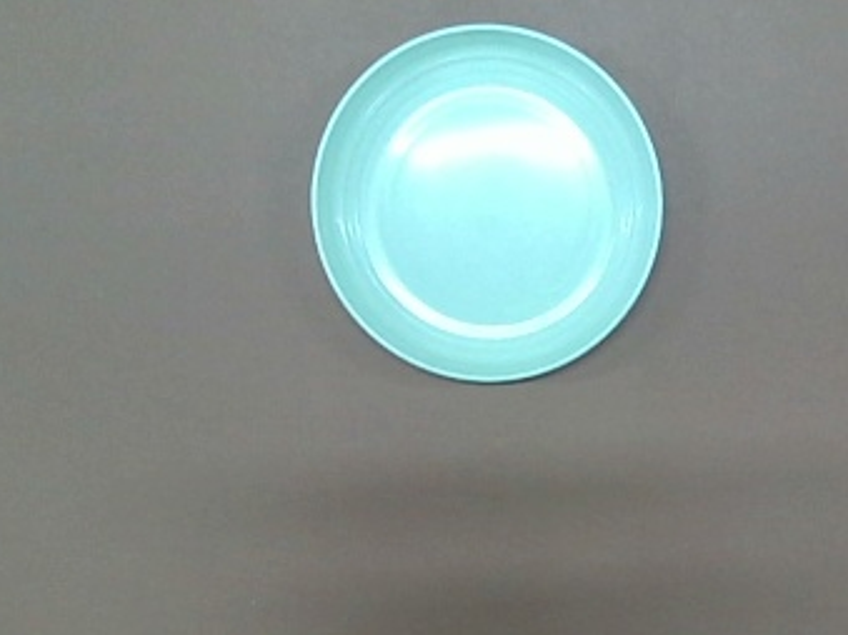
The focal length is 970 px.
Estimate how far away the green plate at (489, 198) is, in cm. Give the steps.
True size ≈ 19.7 cm
Opposite edges: (487, 26), (487, 381)
Size in pixels = 381 - 26 = 355 px
Depth = focal length * true size / size in pixels = 970 * 19.7 / 355 = 53.8 cm
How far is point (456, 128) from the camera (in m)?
0.555
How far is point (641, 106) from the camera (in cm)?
56.1
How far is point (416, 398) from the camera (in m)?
0.586
